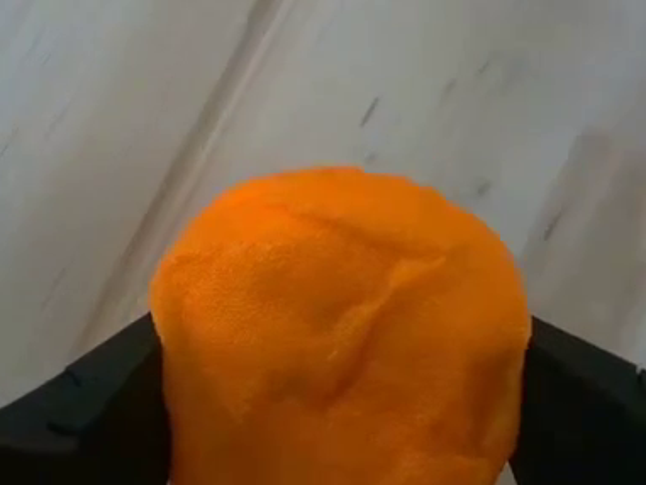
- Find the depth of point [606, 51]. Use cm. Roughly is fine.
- About 17 centimetres
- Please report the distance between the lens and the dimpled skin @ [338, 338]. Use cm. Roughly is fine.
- About 8 centimetres
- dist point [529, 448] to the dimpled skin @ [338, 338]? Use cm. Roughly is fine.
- About 4 centimetres
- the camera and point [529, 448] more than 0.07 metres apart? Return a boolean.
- True
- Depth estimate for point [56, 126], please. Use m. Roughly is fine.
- About 0.14 metres
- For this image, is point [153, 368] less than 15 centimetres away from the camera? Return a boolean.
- True
